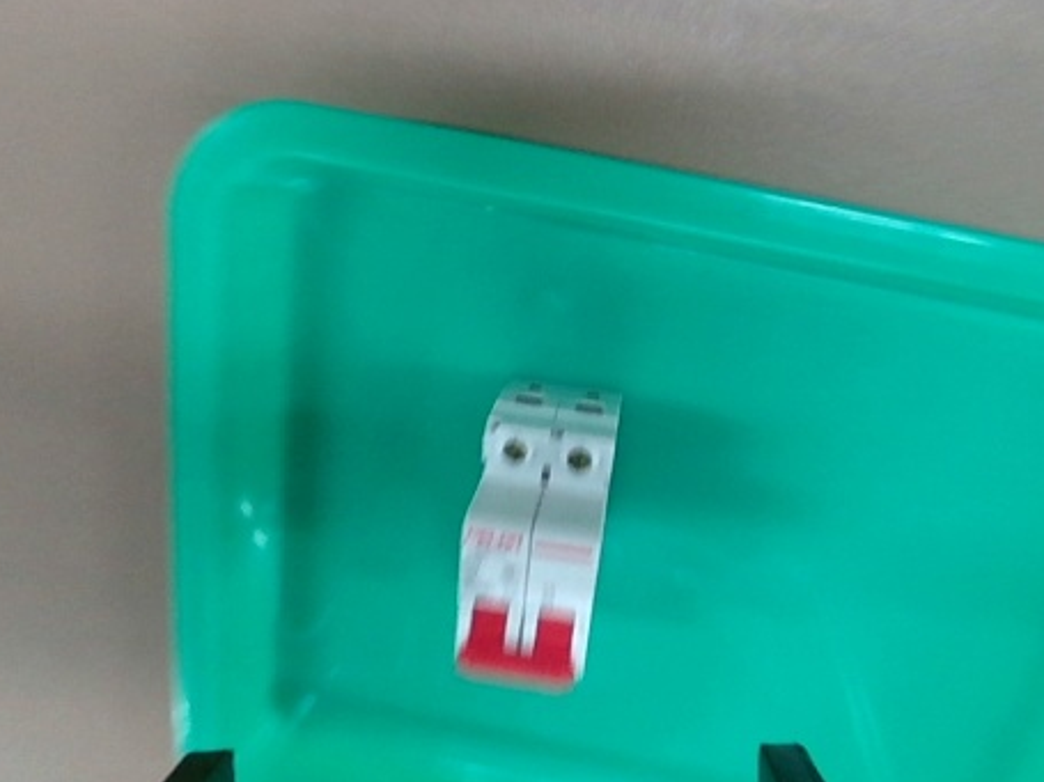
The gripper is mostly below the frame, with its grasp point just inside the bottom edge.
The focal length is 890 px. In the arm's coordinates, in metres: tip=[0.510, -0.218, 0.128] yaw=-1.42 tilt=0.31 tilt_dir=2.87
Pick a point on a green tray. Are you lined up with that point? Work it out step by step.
Green tray: pixel (946, 521)
Where the gripper would land: (546, 566)
Offset right in the picture ≈ 0.118 m
Offset up in the picture ≈ -0.016 m (measured in the arm's xy plane; from this camera angle, the point appears above the landing spot)
Picture right, in the arm's axes = (cos(yaw), sin(yaw)) = (cos(-1.42), sin(-1.42)) = (0.150, -0.989)
Picture up, in the arm's axes = (-sin(yaw), cos(yaw)) = (0.989, 0.150)
Move = offset right × picture right + offset up × picture up = 0.118 × (0.150, -0.989) + (-0.016) × (0.989, 0.150) = (0.002, -0.119) m
Target = tip + move = (0.510, -0.218) + (0.002, -0.119) = (0.512, -0.337) m
Distance to move = √(0.002² + (-0.119)²) = 0.119 m
Lined up (within 0.02 m)? 0.119 ≥ 0.02, so no
